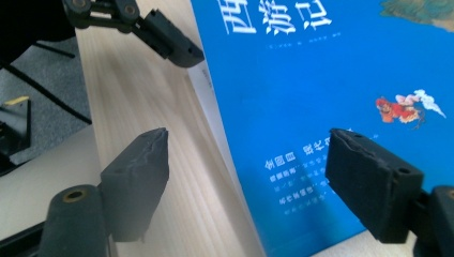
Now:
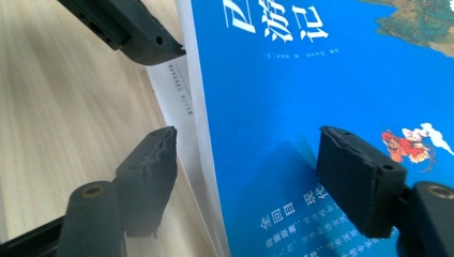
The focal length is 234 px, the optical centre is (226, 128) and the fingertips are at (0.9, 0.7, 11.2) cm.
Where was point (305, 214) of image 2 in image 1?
[304, 161]
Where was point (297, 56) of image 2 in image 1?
[299, 43]
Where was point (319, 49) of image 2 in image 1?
[322, 35]
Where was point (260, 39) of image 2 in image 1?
[262, 36]
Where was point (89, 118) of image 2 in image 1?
[150, 112]
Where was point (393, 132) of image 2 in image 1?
[387, 98]
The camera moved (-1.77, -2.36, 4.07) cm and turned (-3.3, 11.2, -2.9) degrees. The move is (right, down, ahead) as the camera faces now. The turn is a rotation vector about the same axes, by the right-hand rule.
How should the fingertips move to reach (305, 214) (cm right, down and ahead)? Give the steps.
Same point in image 1: (304, 161)
Lens distortion: small
With the camera's turn undone = (304, 161) rotated by (3.3, -11.2, 2.9) degrees = (254, 149)
Parallax in y = 149 − 214 = -65 px
Pixels from centre = 149 − 128 = 21 px
Depth = (focal length × move down − pixels from centre × move ahead) ÷ parallax = (234 × (-2.36) − 21 × 4.07) ÷ (-65) = (-552.24 − 85.47) ÷ (-65) = -637.71 ÷ (-65) = 9.8 cm
Right of the camera = (x − centre x) × depth ÷ focal length = (305 − 226) × 9.8 ÷ 234 = 3.3 cm
Down from the camera = (y − centre y) × depth ÷ focal length = (214 − 128) × 9.8 ÷ 234 = 3.6 cm
From the fingertips = (right, down, depth) − fingertips = (3.3, 3.6, 9.8) − (0.9, 0.7, 11.2) = (2.4, 2.9, -1.4) cm
Between the fingers? no
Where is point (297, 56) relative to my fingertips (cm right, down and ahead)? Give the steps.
Same point in image 1: (299, 43)
Lens distortion: small
With the camera's turn undone = (299, 43) rotated by (3.3, -11.2, 2.9) degrees = (257, 34)
Parallax in x = 257 − 297 = -40 px
Pixels from centre = 257 − 226 = 31 px
Depth = (focal length × move right − pixels from centre × move ahead) ÷ parallax = (234 × (-1.77) − 31 × 4.07) ÷ (-40) = (-414.18 − 126.17) ÷ (-40) = -540.35 ÷ (-40) = 13.5 cm
Right of the camera = (x − centre x) × depth ÷ focal length = (297 − 226) × 13.5 ÷ 234 = 4.1 cm
Down from the camera = (y − centre y) × depth ÷ focal length = (56 − 128) × 13.5 ÷ 234 = -4.2 cm
From the fingertips = (right, down, depth) − fingertips = (4.1, -4.2, 13.5) − (0.9, 0.7, 11.2) = (3.2, -4.9, 2.3) cm
Between the fingers? no
